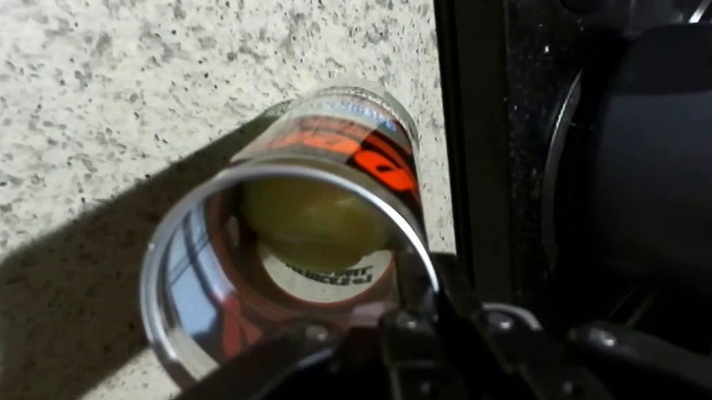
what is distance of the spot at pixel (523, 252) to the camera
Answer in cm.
Roughly 51.0cm.
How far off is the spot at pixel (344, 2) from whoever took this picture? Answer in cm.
Roughly 38.0cm.
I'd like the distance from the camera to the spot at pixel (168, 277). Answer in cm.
Roughly 17.2cm.
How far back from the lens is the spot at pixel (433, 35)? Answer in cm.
Roughly 44.5cm.
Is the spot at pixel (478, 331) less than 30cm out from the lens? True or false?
True.
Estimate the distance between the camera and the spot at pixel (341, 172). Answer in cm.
Roughly 16.4cm.
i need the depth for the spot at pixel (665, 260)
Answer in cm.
Roughly 50.8cm.
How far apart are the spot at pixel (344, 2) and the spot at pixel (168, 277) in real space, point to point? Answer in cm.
Roughly 25.5cm.
